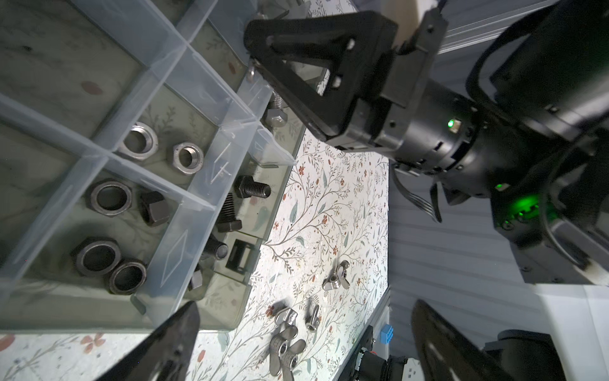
Operator: If the end effector wanted to touch the silver nut at 187,151, how should it shift along each of its own axes in centimetres? Number only. Use signs: + is right and up and forward.
Robot: (-9.7, 3.4, 11.6)
Operator: To get my fingers lined up with the hex nut at 153,203, which way and how far do I move sideways in centimetres? Number only. Positive means right.
Robot: -10.2
Operator: Along the tool's up/down axis, how far is the hex nut at 153,203 from the gripper's pointing line in centimetres? Number only. Use signs: + is up.
Robot: 1.5
Operator: How far ahead of your fingertips is the hex nut at 153,203, counting only the way the gripper faces in centimetres? Number only.
Robot: 6.7
